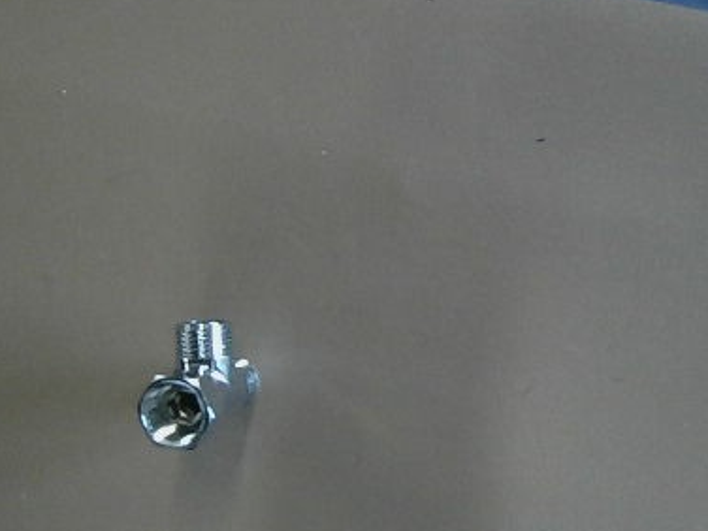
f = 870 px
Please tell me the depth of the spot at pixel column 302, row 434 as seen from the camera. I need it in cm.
33.8 cm

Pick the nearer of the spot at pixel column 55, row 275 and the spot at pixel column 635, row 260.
the spot at pixel column 635, row 260

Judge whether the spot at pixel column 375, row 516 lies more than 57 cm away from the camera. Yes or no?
no

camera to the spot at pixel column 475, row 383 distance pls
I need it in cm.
32.2 cm

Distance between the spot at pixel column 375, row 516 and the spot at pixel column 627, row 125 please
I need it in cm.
17.4 cm

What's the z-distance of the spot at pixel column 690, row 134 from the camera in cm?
30.2 cm

